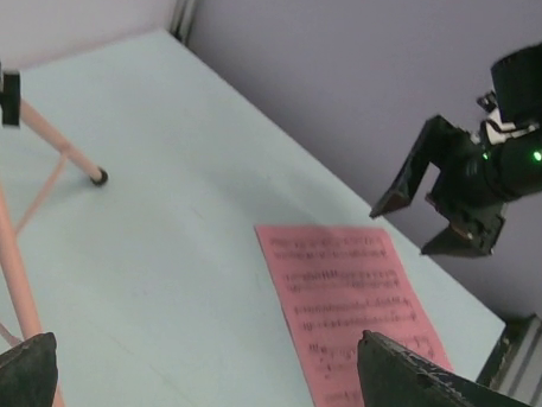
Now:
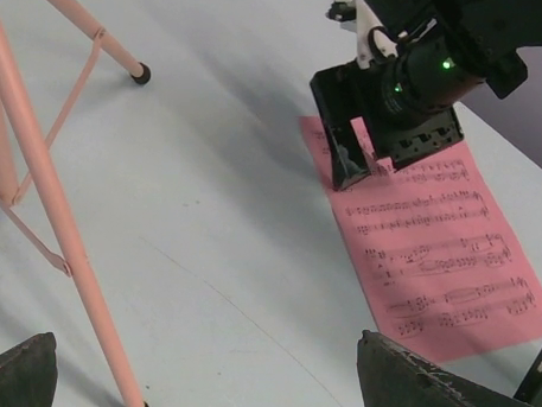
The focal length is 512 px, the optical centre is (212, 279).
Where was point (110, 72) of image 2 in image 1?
[74, 175]
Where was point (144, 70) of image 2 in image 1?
[102, 175]
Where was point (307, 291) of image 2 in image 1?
[242, 375]
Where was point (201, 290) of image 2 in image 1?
[145, 372]
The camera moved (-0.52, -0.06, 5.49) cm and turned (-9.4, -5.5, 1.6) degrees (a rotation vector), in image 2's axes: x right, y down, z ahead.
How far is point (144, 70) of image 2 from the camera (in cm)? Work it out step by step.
Match in image 1: (102, 175)
Lens distortion: small
Without the rotation = (102, 175) rotated by (9.4, 5.5, -1.6) degrees = (145, 89)
Parallax in y = 89 - 70 = 19 px
Pixels from centre = 89 - 279 = -190 px
Depth = (focal length * move down - pixels from centre * move ahead) / parallax = (512 * (-0.06) - (-190) * 5.49) / 19 = (-30.72 - (-1043.1)) / 19 = 1012.38 / 19 = 53.3 cm
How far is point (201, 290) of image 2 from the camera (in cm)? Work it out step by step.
Match in image 1: (145, 372)
Lens distortion: small
Without the rotation = (145, 372) rotated by (9.4, 5.5, -1.6) degrees = (197, 288)
Parallax in x = 197 - 201 = -4 px, too small to triangulate
Estimated depth ≈ 46.2 cm
